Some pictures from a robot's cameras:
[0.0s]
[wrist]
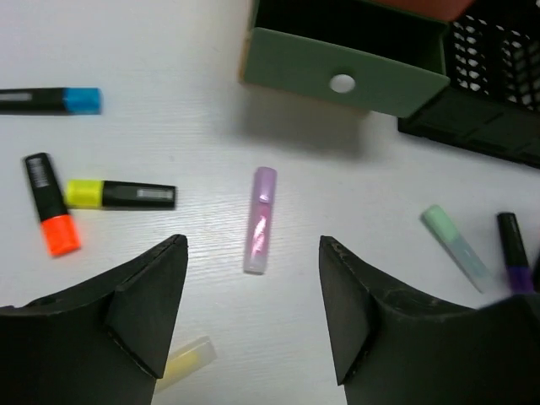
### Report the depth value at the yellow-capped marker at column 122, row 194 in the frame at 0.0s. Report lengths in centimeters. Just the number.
33.1

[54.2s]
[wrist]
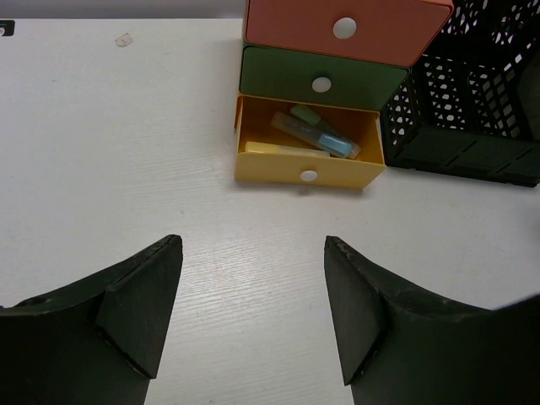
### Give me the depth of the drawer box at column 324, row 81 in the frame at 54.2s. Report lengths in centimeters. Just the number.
37.5

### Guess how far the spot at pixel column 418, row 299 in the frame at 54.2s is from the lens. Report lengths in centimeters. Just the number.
7.6

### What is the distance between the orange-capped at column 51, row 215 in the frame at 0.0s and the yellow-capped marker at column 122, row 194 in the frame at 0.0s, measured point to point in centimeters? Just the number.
6.7

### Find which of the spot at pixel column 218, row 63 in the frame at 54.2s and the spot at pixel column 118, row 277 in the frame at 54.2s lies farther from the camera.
spot at pixel column 218, row 63 in the frame at 54.2s

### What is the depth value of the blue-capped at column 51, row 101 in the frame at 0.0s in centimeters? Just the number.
34.4

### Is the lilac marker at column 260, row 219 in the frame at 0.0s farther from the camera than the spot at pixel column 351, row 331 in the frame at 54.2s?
Yep

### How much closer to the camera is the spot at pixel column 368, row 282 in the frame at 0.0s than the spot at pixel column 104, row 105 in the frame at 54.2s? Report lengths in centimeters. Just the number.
36.9

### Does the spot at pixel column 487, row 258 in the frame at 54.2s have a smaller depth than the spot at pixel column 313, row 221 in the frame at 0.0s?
Nope

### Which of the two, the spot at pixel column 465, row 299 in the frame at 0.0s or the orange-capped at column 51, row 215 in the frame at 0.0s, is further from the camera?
spot at pixel column 465, row 299 in the frame at 0.0s

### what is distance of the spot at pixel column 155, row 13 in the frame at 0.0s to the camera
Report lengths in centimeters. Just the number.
42.2

